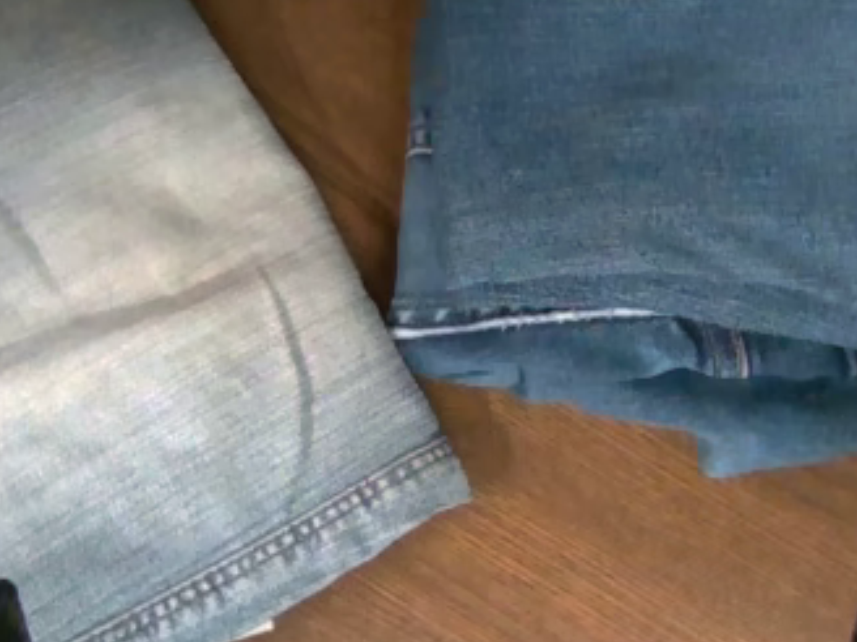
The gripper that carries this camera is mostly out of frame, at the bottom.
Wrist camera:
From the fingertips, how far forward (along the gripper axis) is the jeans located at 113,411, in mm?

Roughly 138 millimeters.

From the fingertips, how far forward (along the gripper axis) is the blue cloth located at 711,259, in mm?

Roughly 154 millimeters.

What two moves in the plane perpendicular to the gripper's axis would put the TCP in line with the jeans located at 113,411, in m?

Left by 0.097 meters, down by 0.059 meters.

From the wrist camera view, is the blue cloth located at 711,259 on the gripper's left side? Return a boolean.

False

